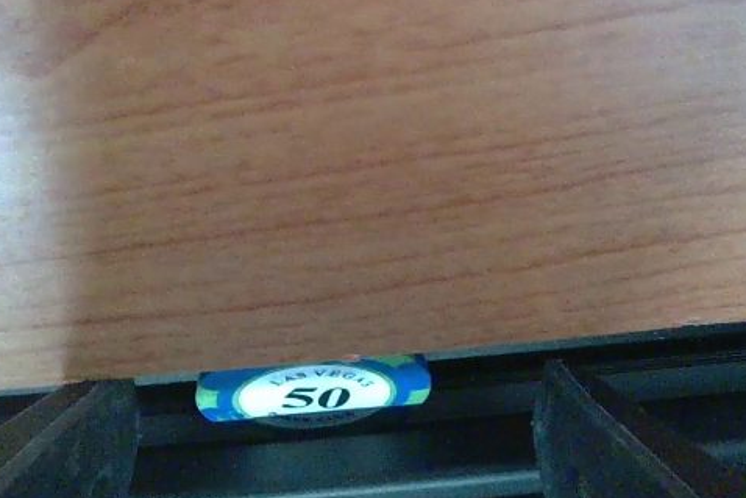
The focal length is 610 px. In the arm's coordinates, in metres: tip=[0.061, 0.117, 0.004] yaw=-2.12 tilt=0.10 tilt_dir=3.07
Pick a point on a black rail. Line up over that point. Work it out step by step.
Black rail: pixel (344, 494)
Going straight down, the gripper lands at: (336, 383)
Offset right in the picture ~ 0.001 m
Offset up in the picture ~ -0.019 m
Picture right, in the arm's axes = (cos(yaw), sin(yaw)) = (cos(-2.12), sin(-2.12)) = (-0.522, -0.853)
Picture up, in the arm's axes = (-sin(yaw), cos(yaw)) = (0.853, -0.522)
Move = offset right * picture right + offset up * picture up = 0.001 * (-0.522, -0.853) + (-0.019) * (0.853, -0.522) = (-0.017, 0.009) m
Goal = tip + move = (0.061, 0.117) + (-0.017, 0.009) = (0.044, 0.126) m
Length of the move = sqrt((-0.017)**2 + 0.009**2) = 0.019 m
Lined up to begin with (within 0.02 m)? 0.019 < 0.02, so yes
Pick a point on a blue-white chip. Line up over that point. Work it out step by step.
Blue-white chip: pixel (314, 392)
Going straight down, the gripper lands at: (336, 383)
Offset right in the picture ~ -0.003 m
Offset up in the picture ~ -0.003 m
Picture right, in the arm's axes = (cos(yaw), sin(yaw)) = (cos(-2.12), sin(-2.12)) = (-0.522, -0.853)
Picture up, in the arm's axes = (-sin(yaw), cos(yaw)) = (0.853, -0.522)
Move = offset right * picture right + offset up * picture up = -0.003 * (-0.522, -0.853) + (-0.003) * (0.853, -0.522) = (-0.001, 0.004) m
Goal = tip + move = (0.061, 0.117) + (-0.001, 0.004) = (0.060, 0.121) m
Length of the move = sqrt((-0.001)**2 + 0.004**2) = 0.004 m
Lined up to begin with (within 0.02 m)? 0.004 < 0.02, so yes
